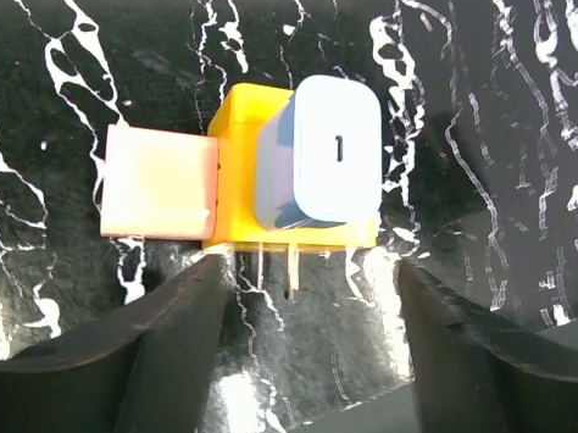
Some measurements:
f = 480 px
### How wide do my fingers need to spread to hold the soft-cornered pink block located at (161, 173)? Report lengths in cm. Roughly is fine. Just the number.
4

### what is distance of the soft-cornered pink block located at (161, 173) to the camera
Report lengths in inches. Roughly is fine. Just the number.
7

